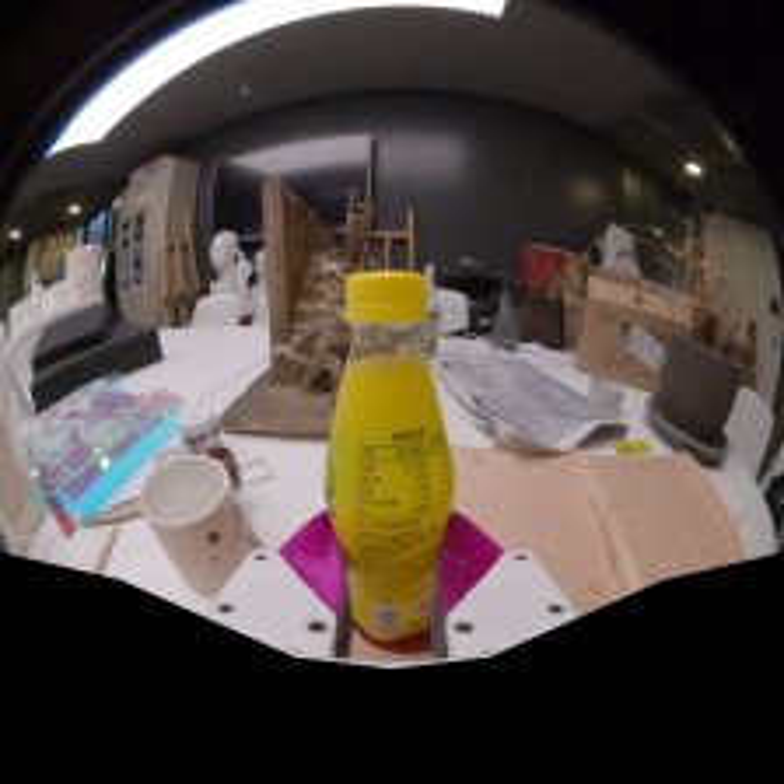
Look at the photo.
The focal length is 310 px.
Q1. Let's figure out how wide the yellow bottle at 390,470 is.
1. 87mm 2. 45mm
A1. 2. 45mm

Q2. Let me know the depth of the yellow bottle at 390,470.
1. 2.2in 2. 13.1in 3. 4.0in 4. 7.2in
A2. 3. 4.0in

